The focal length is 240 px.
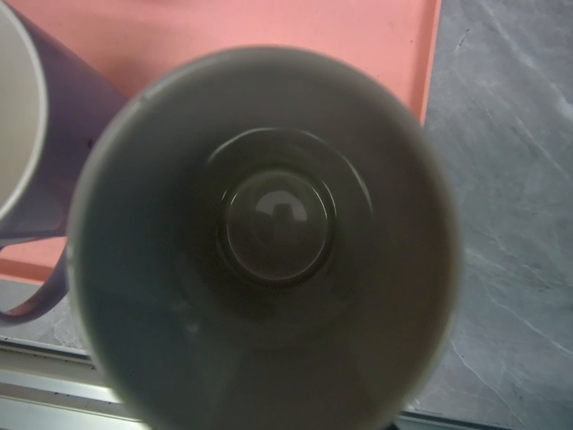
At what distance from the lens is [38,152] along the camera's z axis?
0.244ft

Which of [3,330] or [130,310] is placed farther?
[3,330]

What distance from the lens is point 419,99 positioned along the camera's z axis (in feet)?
0.505

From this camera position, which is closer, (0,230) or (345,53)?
(0,230)

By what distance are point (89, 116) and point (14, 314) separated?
8.8cm

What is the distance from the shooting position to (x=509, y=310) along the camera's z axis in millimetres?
168

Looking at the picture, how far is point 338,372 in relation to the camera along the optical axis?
2.68 inches

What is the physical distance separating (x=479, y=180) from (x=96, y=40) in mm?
275

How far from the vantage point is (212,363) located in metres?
0.073

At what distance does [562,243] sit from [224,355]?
0.738 ft

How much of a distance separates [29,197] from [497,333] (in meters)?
0.258

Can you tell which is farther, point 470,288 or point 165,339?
point 470,288

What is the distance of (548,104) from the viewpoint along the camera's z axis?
0.166 metres

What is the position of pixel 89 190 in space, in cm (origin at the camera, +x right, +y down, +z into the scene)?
(-4.0, -0.5, 4.8)

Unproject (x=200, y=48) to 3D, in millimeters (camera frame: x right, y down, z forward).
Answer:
(-59, -106, 159)

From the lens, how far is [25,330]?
0.544 ft

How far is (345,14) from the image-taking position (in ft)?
0.523

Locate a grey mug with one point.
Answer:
(265, 231)
